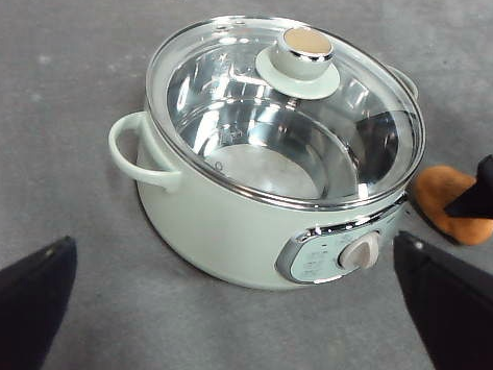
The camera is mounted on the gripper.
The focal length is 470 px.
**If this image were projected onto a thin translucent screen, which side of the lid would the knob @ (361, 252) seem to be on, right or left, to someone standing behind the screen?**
left

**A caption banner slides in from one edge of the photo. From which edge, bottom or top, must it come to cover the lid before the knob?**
top

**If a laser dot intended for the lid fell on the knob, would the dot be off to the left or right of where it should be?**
right

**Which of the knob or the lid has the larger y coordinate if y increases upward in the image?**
the lid

